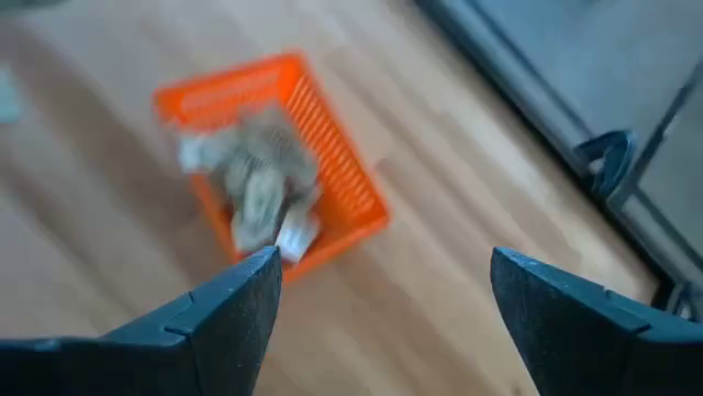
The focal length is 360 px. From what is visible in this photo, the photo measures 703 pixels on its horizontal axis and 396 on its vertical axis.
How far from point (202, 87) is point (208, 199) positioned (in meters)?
0.083

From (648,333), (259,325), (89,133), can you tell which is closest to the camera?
(648,333)

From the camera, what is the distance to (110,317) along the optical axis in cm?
24.0

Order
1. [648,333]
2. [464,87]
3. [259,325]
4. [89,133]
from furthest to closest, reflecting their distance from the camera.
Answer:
[464,87] → [89,133] → [259,325] → [648,333]

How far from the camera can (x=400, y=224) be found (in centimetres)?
33.1

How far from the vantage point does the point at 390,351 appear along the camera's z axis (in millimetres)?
297

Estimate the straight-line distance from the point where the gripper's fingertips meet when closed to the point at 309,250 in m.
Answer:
0.170

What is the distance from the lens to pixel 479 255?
350mm

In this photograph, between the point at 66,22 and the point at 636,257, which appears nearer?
the point at 66,22

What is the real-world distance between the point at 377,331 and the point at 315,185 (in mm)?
132

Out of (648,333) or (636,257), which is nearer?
(648,333)

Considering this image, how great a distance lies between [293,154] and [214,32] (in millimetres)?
134

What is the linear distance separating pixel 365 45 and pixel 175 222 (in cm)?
25.2

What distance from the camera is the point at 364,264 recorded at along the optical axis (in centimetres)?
30.9

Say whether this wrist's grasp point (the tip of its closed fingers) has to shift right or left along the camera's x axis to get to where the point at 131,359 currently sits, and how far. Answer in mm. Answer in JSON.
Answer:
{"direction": "left", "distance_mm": 40}

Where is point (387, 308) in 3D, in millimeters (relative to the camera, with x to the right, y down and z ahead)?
(27, 93, 306)

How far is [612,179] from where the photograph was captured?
1.287 ft

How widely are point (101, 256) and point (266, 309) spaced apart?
0.218 m

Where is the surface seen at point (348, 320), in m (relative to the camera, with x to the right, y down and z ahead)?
(-0.006, 0.099, 0.292)

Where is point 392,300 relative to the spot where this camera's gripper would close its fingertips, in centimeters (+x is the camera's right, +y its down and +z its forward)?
(2.2, 6.9, 20.0)

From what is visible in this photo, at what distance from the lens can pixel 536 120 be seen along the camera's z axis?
0.409 meters

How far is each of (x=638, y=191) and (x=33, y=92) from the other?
0.602 metres

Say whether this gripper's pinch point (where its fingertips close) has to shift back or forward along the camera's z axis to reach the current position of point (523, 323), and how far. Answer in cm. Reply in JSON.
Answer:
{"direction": "back", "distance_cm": 2.0}

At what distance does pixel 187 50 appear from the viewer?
30.6 cm

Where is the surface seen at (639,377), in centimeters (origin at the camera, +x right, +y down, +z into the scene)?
(4.6, 2.9, 5.8)

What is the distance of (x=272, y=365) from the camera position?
0.869ft
